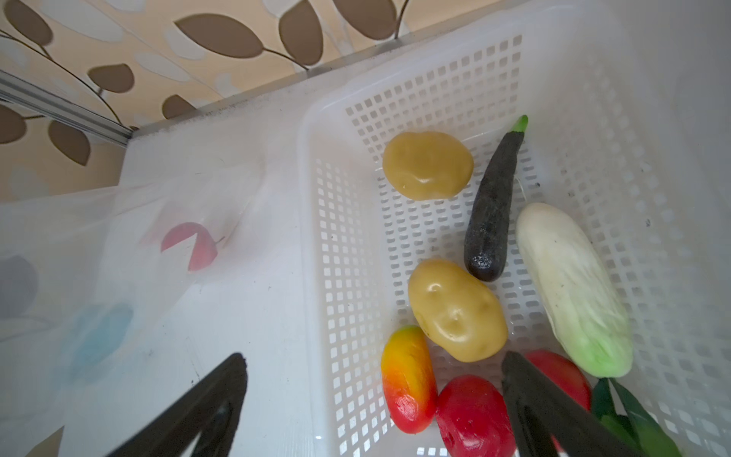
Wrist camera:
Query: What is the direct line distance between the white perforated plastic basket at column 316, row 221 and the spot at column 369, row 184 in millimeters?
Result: 107
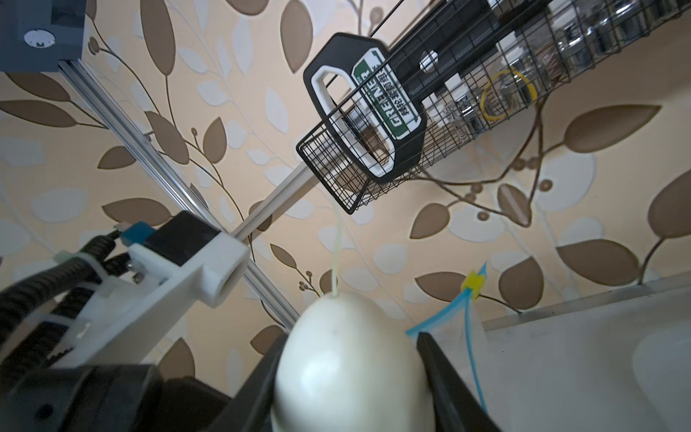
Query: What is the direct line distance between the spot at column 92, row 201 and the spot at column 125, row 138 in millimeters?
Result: 165
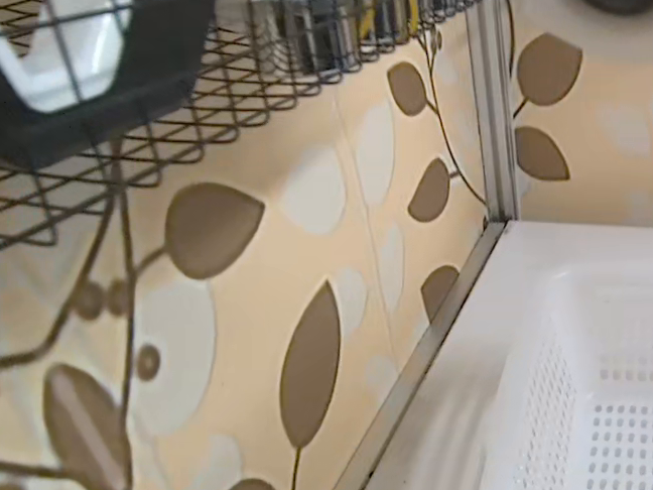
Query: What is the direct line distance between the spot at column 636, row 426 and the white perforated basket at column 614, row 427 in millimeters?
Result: 18
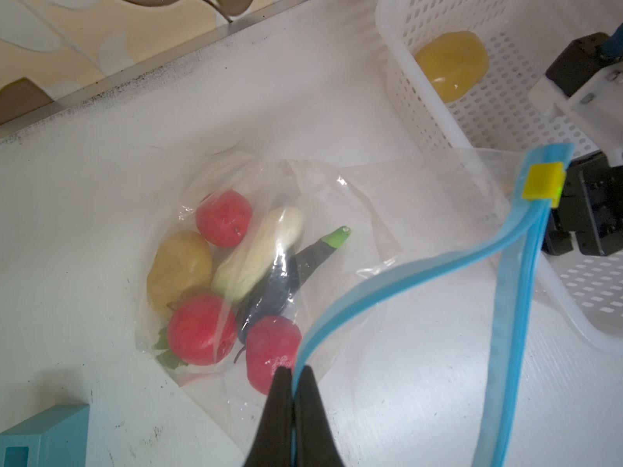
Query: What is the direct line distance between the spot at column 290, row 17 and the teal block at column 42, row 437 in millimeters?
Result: 532
